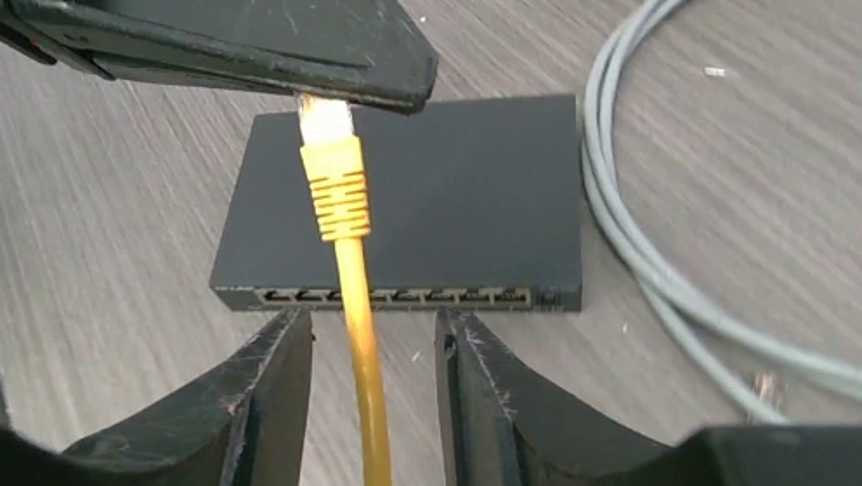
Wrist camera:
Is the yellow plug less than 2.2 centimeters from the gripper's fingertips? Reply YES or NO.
NO
